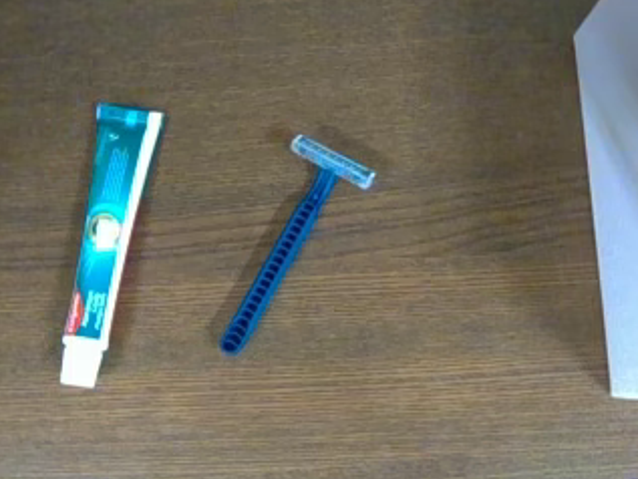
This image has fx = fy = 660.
dist point column 222, row 224 to point column 580, row 101?
[a] 4 inches
[b] 8 inches
Answer: b
What is the distance between the camera and point column 139, row 190?
[a] 13 inches
[b] 28 inches
Answer: a
Let me know how far beyond point column 133, row 421 point column 119, row 25 sits along the viewing direction.
[a] 1 inch
[b] 2 inches
Answer: b
How far from the camera would you say point column 222, row 224 is?
[a] 4 inches
[b] 13 inches
[c] 7 inches
[d] 25 inches
Answer: b
Point column 580, row 101: less than 30 inches from camera?
[a] No
[b] Yes
Answer: b
What is the distance between the camera and point column 381, row 125?
[a] 14 inches
[b] 23 inches
Answer: a
What depth would a depth sensor at the camera report for point column 250, row 363?
[a] 7 inches
[b] 13 inches
Answer: b
What's the length of the vector from point column 133, row 421 to point column 139, row 190?
[a] 2 inches
[b] 5 inches
Answer: b
